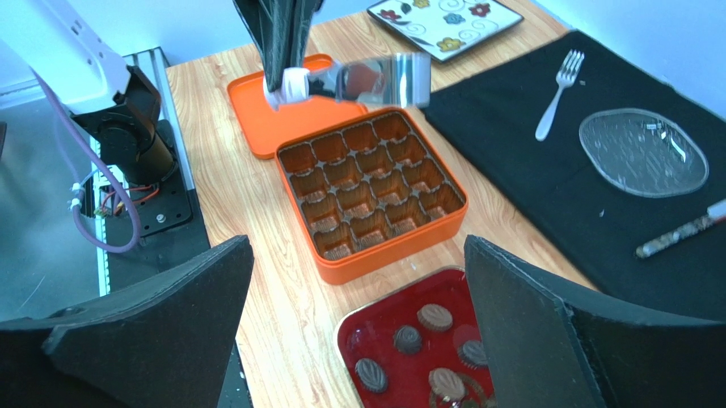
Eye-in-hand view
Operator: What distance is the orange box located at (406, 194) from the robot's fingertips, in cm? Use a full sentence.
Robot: The orange box located at (406, 194) is located 30.5 cm from the end effector's fingertips.
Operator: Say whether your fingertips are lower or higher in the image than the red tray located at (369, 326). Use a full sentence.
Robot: The fingertips are higher in the image.
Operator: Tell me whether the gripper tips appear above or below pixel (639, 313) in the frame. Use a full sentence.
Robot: In the frame, the gripper tips are above pixel (639, 313).
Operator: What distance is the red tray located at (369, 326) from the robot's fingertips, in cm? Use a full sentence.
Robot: The red tray located at (369, 326) is located 26.7 cm from the end effector's fingertips.
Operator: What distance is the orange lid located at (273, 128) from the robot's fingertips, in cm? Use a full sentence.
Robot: The orange lid located at (273, 128) is located 44.3 cm from the end effector's fingertips.
